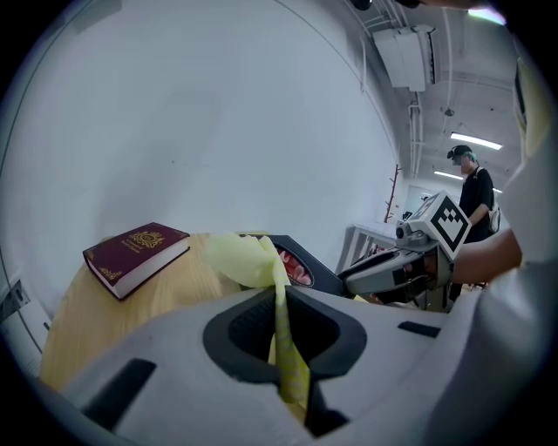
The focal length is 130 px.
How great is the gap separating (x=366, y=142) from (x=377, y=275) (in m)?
1.440

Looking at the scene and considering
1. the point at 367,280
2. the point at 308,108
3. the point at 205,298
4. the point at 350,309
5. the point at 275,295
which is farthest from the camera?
the point at 308,108

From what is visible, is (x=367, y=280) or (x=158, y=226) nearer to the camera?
(x=367, y=280)

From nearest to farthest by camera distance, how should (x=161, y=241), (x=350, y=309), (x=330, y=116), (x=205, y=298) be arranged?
(x=350, y=309)
(x=205, y=298)
(x=161, y=241)
(x=330, y=116)

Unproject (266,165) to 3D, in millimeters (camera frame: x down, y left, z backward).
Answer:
(-233, 49, -508)

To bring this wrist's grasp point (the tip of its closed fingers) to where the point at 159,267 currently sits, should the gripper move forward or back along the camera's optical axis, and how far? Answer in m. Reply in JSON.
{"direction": "forward", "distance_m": 0.111}

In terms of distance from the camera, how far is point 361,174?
1078 millimetres

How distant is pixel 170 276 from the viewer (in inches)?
8.62

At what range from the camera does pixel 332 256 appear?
114.0cm

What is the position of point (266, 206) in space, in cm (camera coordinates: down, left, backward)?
(-7.4, 5.3, -56.4)

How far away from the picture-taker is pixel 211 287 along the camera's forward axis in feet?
0.757

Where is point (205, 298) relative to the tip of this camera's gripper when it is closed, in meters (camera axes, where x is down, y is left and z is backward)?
(0.084, 0.141, -0.093)

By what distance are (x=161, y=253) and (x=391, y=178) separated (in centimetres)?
306.6

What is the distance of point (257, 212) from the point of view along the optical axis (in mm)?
546

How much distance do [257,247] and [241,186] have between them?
0.405 m

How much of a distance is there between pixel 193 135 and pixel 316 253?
96.7 centimetres

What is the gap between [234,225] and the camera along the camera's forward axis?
19.66 inches

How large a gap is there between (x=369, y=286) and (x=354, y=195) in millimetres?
1139

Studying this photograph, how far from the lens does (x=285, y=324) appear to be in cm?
8.2

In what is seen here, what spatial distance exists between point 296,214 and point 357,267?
0.520 meters

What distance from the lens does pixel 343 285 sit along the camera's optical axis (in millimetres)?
166

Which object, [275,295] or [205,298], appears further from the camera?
[205,298]

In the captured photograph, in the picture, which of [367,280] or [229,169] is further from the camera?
[229,169]

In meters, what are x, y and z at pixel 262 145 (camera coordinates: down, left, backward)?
(-0.304, 0.062, -0.472)

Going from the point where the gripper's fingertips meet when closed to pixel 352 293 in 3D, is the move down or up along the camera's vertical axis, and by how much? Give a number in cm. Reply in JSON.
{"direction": "down", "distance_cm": 3.9}

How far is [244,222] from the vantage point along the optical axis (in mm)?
521

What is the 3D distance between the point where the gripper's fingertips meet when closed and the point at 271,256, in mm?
28
